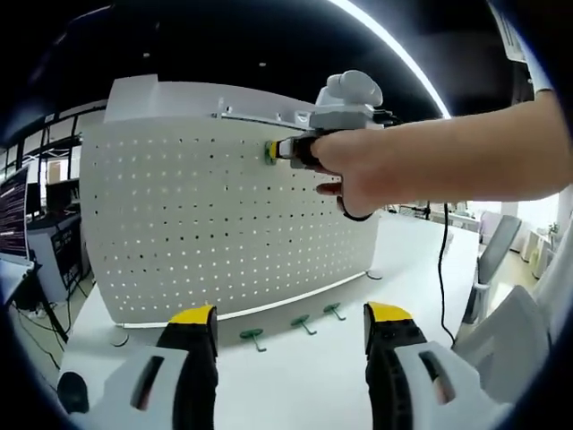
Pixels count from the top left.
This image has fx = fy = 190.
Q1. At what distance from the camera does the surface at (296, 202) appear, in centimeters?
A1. 37.0

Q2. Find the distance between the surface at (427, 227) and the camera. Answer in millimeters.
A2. 1247

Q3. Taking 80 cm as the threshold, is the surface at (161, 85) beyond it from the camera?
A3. Yes

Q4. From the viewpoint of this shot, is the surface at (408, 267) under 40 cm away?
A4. No

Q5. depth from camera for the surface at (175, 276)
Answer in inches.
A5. 10.7

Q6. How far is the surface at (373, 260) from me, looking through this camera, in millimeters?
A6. 662

